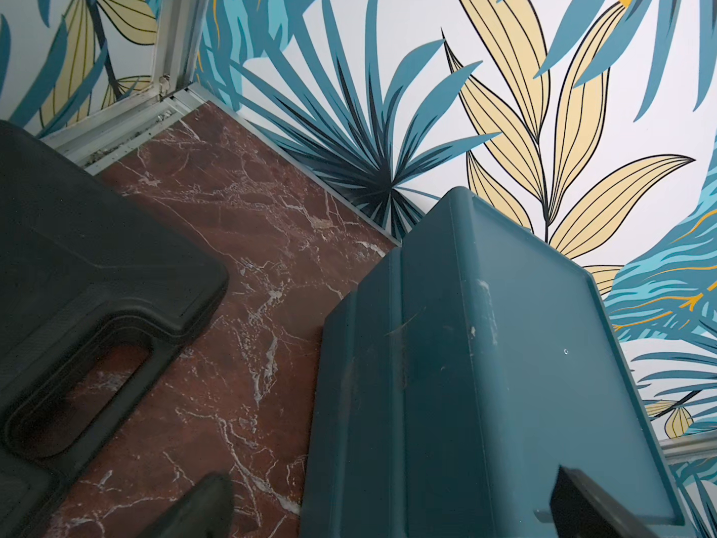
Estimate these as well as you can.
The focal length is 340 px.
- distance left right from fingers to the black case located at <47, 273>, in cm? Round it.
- Close to 22 cm to the left.
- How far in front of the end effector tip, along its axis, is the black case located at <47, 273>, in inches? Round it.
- Around 5 in to go.
